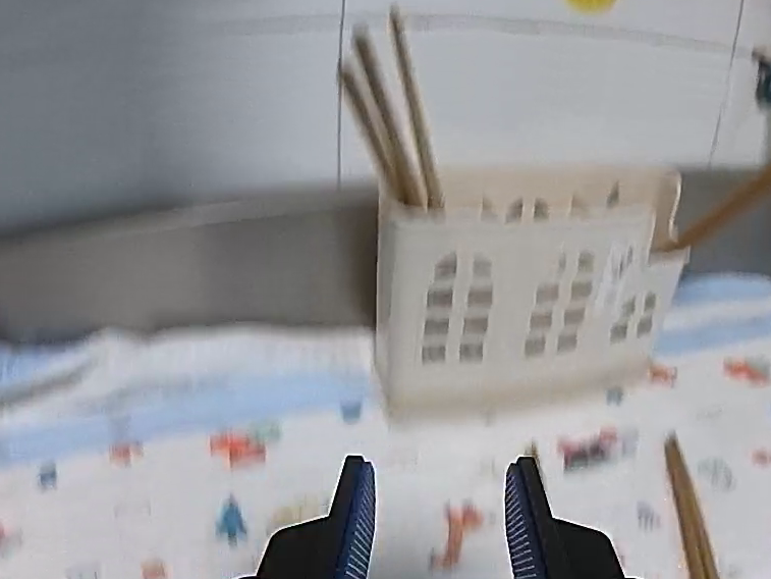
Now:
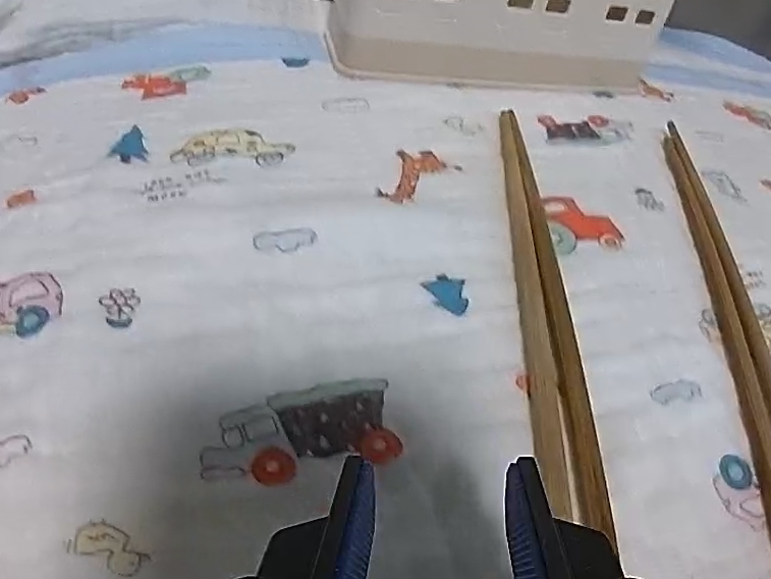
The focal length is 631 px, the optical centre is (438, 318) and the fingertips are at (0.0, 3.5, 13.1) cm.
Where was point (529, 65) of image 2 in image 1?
[548, 386]
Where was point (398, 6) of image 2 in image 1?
[432, 368]
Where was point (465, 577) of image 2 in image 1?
out of view
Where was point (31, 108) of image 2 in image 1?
[136, 472]
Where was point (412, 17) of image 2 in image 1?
[446, 374]
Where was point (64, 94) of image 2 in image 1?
[162, 456]
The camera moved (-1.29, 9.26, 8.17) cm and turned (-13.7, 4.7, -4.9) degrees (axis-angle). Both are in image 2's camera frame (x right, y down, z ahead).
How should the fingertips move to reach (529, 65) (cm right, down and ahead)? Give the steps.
Match in image 1: (548, 386)
Lens distortion: too large to triangulate
Depth by eye ≈ 32.2 cm
Right of the camera ≈ 4.9 cm
Down from the camera ≈ -13.8 cm
From the fingertips = (right, down, depth) − fingertips = (4.9, -13.8, 32.2) − (0.0, 3.5, 13.1) = (4.9, -17.3, 19.1) cm
Would closing now pinch that exact spot? no
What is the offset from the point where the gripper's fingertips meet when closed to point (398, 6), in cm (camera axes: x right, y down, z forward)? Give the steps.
Match in image 1: (432, 368)
Lens distortion: too large to triangulate
Depth by eye ≈ 28.1 cm
Right of the camera ≈ -1.9 cm
Down from the camera ≈ -15.2 cm
From the fingertips = (right, down, depth) − fingertips = (-1.9, -15.2, 28.1) − (0.0, 3.5, 13.1) = (-1.9, -18.7, 15.0) cm
Would closing now pinch that exact spot? no
